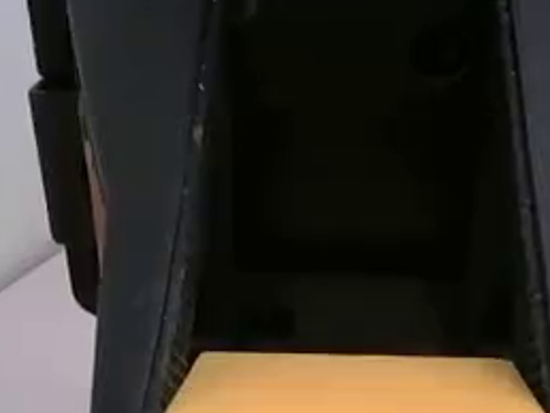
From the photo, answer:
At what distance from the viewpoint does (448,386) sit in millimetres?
73

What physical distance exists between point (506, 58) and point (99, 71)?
0.049 meters

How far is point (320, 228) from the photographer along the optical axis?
5.39 inches

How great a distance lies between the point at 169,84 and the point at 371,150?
4.1 centimetres

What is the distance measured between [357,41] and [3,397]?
1.889 feet

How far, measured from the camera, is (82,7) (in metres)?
0.111

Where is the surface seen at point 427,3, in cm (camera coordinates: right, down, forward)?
(2.2, -2.8, 12.0)

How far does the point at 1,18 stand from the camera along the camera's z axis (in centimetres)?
78.2

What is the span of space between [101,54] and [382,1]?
0.041 m

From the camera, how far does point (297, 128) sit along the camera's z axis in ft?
0.427

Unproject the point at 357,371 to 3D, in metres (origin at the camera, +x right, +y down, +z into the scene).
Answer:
(0.008, 0.015, 0.077)

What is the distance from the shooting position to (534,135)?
3.65 inches

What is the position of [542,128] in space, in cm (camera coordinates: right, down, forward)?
(3.0, -0.9, 9.3)

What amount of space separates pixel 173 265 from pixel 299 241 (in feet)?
0.197

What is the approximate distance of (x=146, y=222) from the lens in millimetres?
84

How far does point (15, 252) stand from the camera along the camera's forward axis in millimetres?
849

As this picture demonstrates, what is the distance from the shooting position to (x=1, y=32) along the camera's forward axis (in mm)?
785

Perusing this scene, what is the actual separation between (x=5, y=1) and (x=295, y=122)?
71.5 cm
